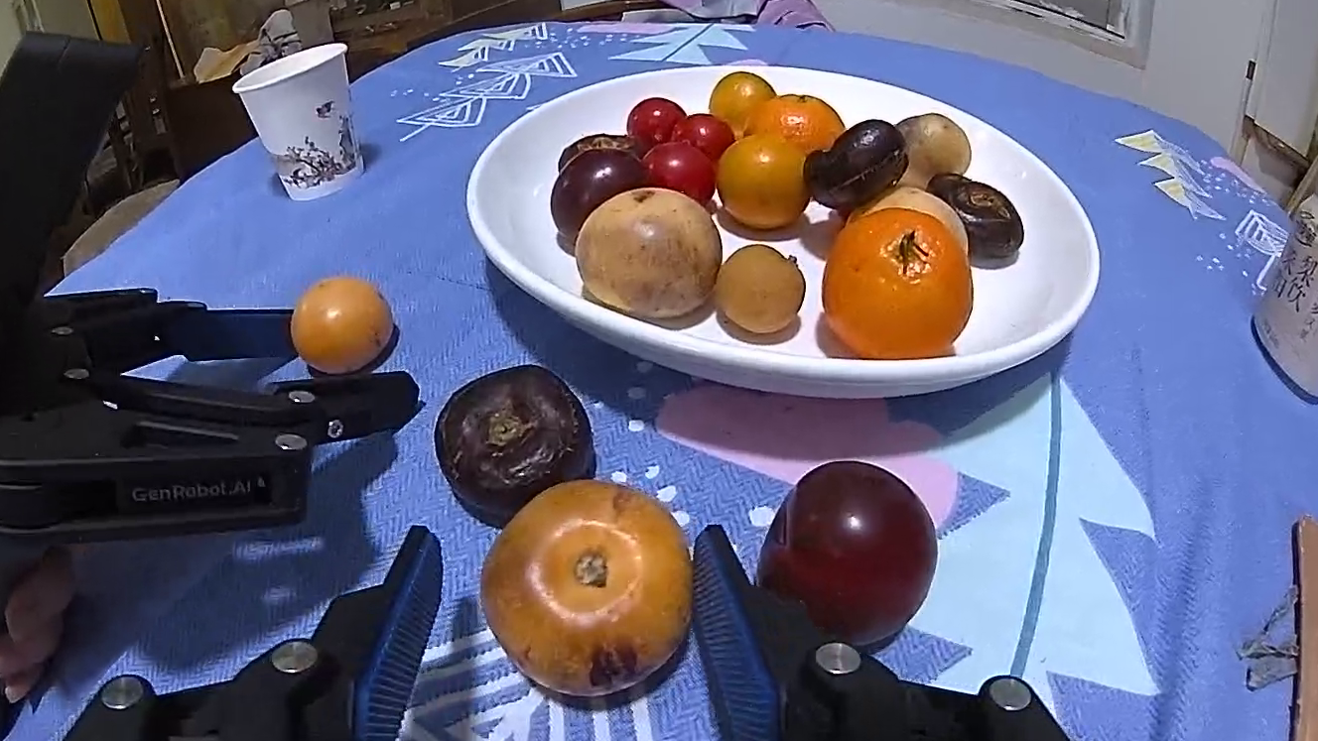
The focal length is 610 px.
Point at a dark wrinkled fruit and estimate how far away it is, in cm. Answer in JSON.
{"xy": [514, 439], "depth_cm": 15.6}
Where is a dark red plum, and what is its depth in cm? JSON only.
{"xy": [850, 554], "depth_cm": 10.8}
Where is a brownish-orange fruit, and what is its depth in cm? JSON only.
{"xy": [587, 588], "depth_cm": 11.0}
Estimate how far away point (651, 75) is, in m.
0.307
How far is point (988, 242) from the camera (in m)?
0.189
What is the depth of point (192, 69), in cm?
145.6
